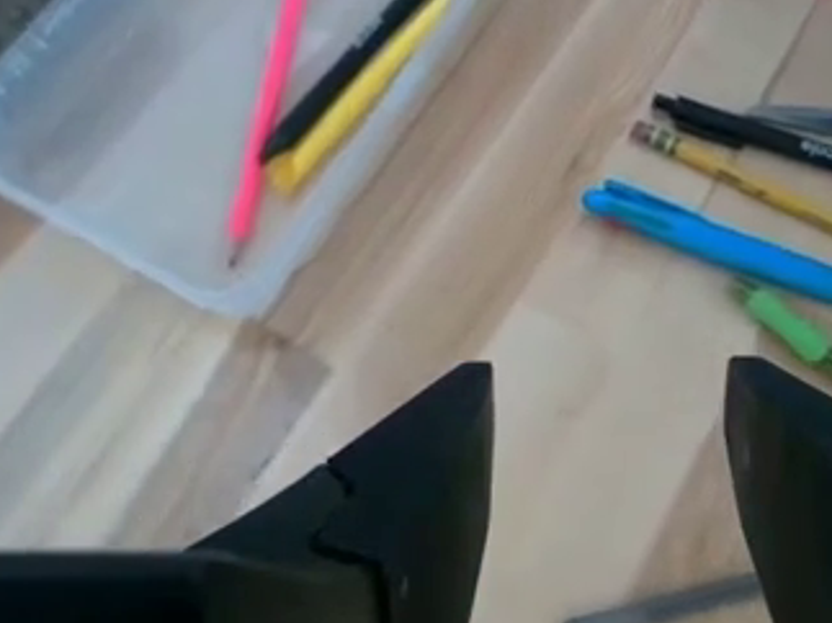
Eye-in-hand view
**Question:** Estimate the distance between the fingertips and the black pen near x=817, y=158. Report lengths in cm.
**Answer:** 27.0 centimetres.

